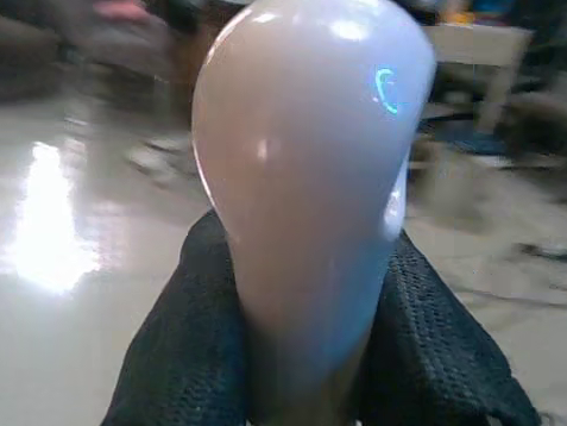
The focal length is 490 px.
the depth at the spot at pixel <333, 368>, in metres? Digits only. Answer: 0.065
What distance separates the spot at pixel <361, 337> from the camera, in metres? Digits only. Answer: 0.065
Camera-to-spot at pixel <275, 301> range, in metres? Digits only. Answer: 0.060
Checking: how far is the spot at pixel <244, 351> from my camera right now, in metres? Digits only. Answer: 0.063
